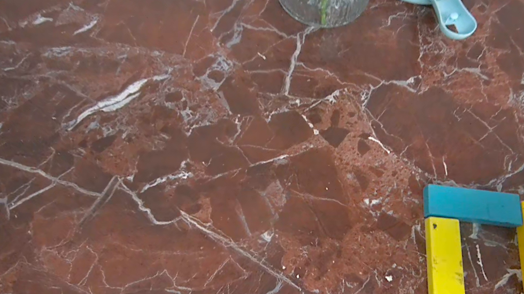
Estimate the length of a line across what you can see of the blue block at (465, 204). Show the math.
Actual span ~ 9.5 cm
Edge pixels: (424, 199), (521, 211)
Span in the image = sqrt((521 - 424)**2 + (211 - 199)**2) = 98 px
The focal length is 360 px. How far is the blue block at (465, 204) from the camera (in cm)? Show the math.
Depth = focal length * actual span / span in the image = 360 * 9.5 / 98 = 34.9 cm
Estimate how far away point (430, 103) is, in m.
0.410
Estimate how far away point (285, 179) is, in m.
0.380
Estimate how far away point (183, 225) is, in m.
0.363
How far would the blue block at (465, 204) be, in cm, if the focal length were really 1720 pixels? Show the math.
Depth = focal length * actual span / span in the image = 1720 * 9.5 / 98 = 166.7 cm
